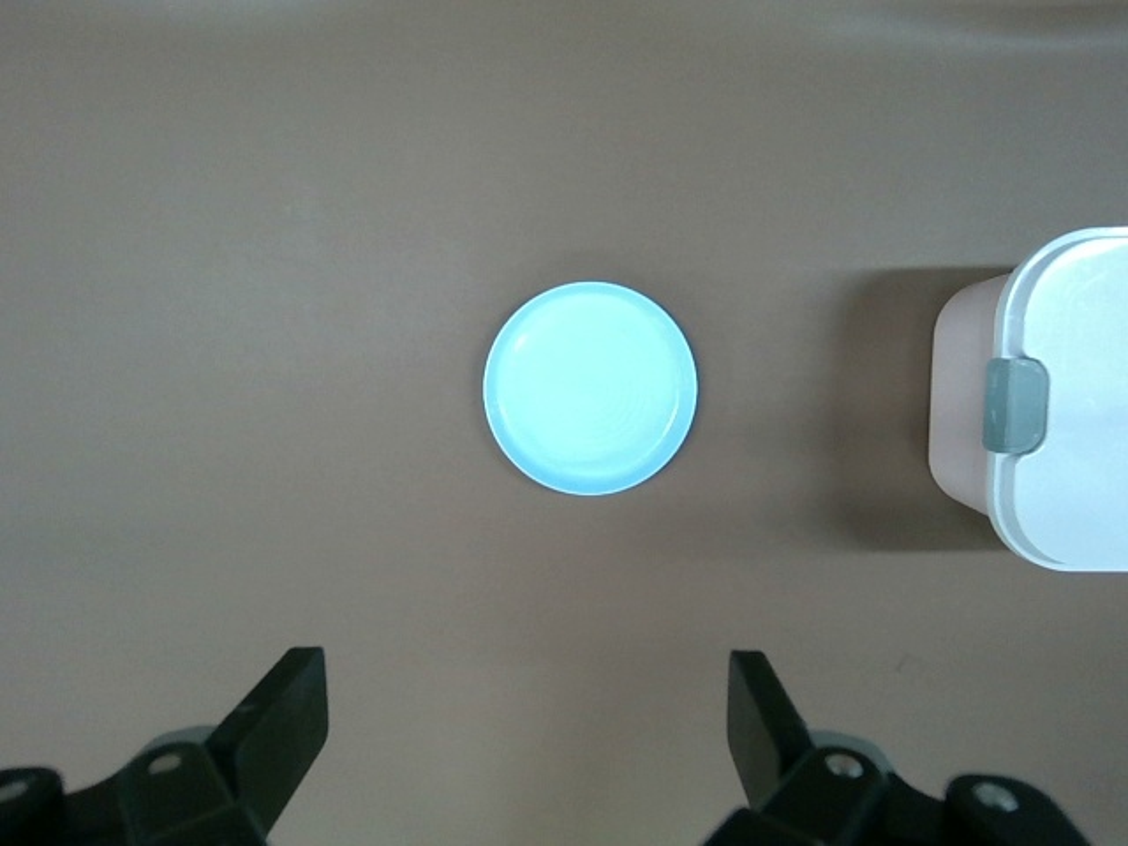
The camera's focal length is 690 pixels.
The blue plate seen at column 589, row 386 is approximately 19 centimetres in width.
